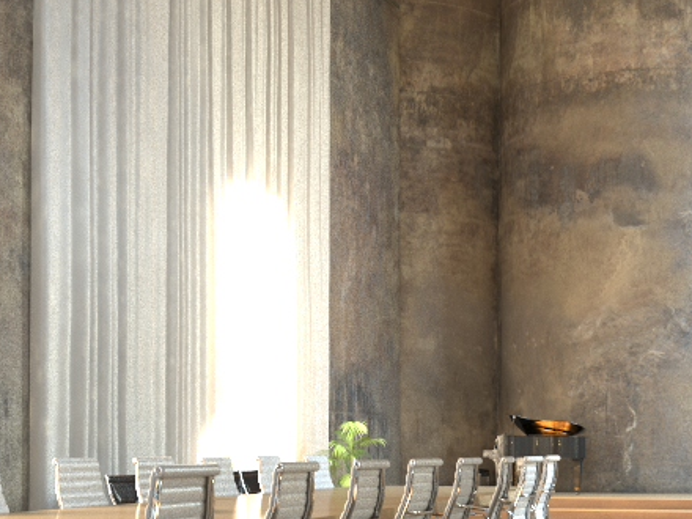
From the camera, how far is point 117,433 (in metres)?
14.5

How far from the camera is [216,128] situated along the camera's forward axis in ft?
56.5

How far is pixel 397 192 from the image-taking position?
80.9 feet

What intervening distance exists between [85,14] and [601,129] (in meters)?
11.4

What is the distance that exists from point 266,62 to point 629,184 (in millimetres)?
7275

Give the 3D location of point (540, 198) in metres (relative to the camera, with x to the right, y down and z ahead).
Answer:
(3.36, -1.03, 24.12)

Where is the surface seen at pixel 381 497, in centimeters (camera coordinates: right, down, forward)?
(16, 111, 639)

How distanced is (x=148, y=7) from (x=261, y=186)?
134 inches

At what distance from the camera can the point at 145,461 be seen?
27.2ft

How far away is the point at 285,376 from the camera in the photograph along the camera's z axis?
1901 cm

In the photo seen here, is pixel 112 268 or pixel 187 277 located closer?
pixel 112 268

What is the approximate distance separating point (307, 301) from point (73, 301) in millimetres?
6184

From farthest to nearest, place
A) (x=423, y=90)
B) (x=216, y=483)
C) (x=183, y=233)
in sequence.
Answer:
(x=423, y=90) → (x=183, y=233) → (x=216, y=483)

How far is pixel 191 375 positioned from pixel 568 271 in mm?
9228

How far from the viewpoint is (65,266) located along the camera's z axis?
1374 cm

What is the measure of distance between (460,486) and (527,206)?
1703 centimetres

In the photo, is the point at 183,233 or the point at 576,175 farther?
the point at 576,175

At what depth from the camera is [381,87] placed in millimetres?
24042

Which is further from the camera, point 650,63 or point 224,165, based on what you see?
point 650,63

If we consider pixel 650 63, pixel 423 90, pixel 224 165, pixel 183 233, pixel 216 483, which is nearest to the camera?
pixel 216 483

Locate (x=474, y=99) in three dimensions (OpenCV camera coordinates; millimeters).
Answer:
(2335, -2841, 25565)

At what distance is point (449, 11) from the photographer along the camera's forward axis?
25470 mm

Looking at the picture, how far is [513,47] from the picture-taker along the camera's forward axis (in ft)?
82.7
